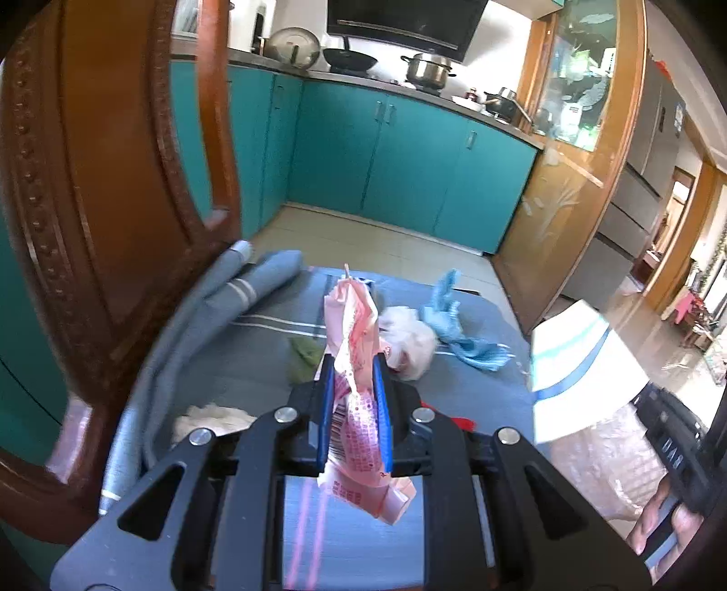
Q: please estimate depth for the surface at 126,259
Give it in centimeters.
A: 15 cm
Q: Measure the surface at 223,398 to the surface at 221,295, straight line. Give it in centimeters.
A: 10 cm
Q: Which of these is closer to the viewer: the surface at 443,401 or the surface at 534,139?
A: the surface at 443,401
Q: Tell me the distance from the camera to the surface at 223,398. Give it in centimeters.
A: 23 cm
